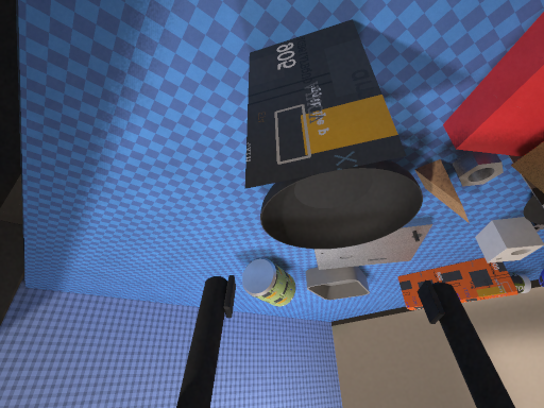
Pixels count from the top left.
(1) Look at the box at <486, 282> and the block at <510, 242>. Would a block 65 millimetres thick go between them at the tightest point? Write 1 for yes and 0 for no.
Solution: 1
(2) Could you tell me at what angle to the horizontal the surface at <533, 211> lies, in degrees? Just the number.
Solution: 20
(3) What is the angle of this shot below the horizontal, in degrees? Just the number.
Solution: 33
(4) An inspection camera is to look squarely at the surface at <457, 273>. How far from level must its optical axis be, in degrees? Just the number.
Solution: 0
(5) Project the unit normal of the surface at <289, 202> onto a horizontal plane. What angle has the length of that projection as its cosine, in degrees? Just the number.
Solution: 66
